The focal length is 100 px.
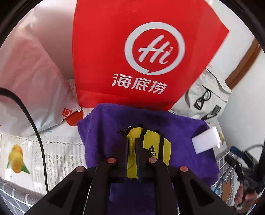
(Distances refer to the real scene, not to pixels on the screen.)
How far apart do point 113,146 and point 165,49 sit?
17.8cm

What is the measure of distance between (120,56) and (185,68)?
4.25 inches

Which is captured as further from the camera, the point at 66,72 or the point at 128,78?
the point at 66,72

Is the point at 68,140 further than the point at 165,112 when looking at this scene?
No

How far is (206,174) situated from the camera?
0.205m

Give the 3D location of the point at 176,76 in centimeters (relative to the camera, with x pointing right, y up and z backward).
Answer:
(7.8, 6.7, -15.4)

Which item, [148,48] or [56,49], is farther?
[56,49]

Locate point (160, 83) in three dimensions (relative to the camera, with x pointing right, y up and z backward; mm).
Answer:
(52, 55, -167)

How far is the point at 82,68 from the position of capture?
0.128 metres

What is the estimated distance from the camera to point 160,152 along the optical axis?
6.18 inches

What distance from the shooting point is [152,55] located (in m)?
0.120

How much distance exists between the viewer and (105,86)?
16.6 centimetres

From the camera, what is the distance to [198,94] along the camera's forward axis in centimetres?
22.6

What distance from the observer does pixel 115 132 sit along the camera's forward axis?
0.191 m

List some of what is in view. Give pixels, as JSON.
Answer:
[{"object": "plastic bag", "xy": [28, 86]}]

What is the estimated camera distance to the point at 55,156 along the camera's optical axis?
139 millimetres

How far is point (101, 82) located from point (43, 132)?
6.18 inches

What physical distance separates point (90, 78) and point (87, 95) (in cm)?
4.3
